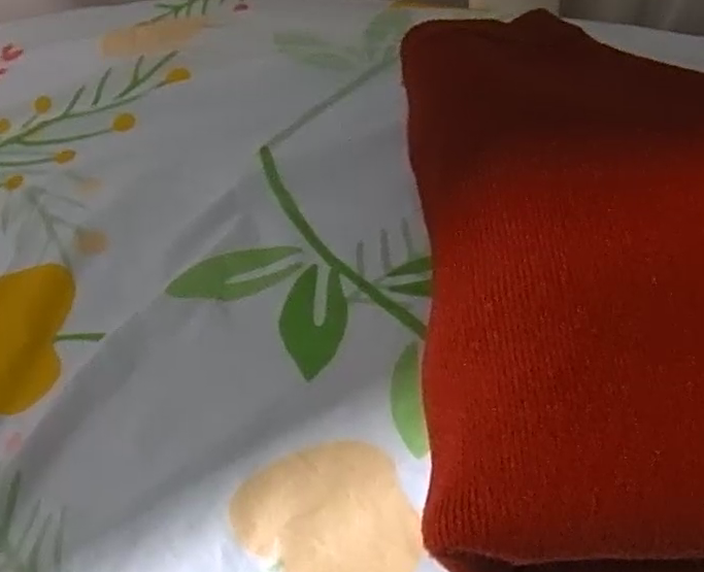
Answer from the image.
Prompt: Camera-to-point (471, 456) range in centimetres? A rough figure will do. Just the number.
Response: 21

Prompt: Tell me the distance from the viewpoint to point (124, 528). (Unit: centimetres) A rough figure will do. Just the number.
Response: 25

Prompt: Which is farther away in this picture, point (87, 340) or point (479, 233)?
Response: point (87, 340)

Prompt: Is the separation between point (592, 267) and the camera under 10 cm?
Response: No.

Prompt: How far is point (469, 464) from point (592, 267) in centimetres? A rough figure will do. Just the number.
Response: 7

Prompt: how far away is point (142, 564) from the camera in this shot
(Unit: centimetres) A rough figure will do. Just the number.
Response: 24

